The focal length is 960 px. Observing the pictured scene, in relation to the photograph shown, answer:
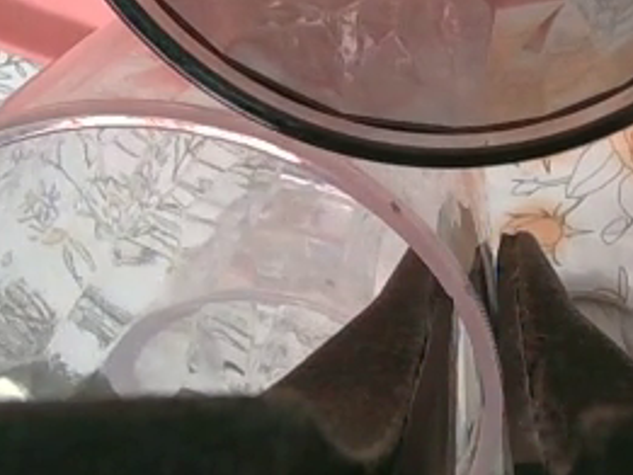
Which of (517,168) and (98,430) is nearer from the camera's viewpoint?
(98,430)

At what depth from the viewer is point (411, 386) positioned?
87 millimetres

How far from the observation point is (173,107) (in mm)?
116

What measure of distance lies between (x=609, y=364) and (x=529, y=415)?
0.013 metres

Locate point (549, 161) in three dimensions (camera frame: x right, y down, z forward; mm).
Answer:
(65, -21, 263)

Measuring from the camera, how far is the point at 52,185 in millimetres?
160

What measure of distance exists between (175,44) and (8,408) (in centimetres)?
6.3

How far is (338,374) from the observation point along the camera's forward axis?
0.091 m

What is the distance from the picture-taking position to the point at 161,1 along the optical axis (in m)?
0.098

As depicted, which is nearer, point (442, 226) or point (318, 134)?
point (318, 134)

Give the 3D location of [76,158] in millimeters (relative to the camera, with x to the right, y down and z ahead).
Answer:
(-38, -13, 162)

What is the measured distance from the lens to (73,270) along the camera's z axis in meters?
0.166

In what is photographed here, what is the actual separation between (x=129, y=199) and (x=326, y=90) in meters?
0.075

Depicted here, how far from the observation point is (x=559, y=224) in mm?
273

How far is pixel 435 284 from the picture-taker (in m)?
0.117
